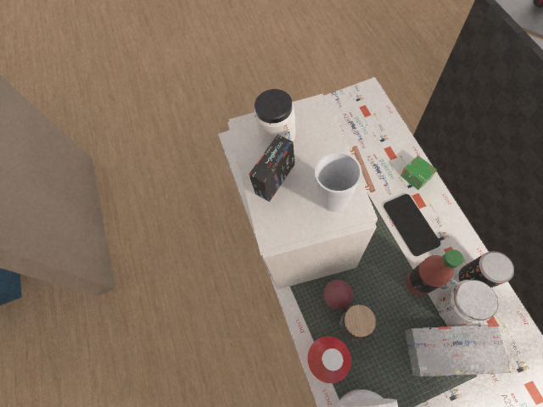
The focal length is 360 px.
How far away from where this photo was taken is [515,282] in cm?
125.4

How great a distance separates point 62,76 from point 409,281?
240.9cm

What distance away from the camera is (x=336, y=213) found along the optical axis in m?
0.620

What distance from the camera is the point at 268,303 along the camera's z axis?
1.595 m

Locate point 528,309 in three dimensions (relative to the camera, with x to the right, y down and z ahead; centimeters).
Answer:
(88.7, 36.8, 124.1)

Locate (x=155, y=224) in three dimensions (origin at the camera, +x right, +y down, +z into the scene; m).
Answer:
(-0.582, 0.104, 1.804)

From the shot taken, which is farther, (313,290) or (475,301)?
(313,290)

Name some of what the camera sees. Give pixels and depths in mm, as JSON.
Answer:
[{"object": "jar", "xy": [357, 322], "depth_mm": 721}, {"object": "can", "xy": [489, 269], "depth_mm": 725}, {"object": "cup", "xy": [337, 178], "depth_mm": 611}, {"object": "box", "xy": [418, 172], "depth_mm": 908}]

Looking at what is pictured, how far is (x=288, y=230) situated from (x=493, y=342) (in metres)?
0.493

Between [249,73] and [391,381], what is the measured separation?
1.829 meters

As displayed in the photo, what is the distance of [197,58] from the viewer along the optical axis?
7.292 ft

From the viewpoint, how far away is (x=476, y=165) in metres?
1.227

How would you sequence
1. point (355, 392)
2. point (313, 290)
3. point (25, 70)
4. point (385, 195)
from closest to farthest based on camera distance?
1. point (355, 392)
2. point (313, 290)
3. point (385, 195)
4. point (25, 70)

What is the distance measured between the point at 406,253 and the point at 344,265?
176 mm

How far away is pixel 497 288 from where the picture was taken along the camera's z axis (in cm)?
82.3

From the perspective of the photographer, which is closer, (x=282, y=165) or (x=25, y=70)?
(x=282, y=165)

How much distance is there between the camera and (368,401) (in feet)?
2.117

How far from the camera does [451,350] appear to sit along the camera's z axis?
0.727 metres
